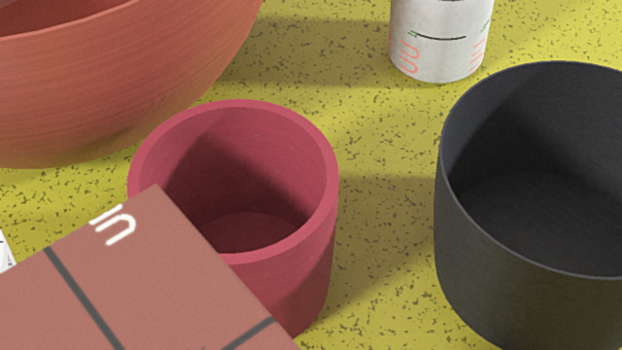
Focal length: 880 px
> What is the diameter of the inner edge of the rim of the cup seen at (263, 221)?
7.3 centimeters
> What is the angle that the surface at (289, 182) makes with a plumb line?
3 deg
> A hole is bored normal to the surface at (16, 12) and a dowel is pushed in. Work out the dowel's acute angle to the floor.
90 deg
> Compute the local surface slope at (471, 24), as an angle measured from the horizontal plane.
90 deg
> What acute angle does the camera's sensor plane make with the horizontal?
39 deg
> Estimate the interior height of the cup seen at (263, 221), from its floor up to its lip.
7.0 centimeters
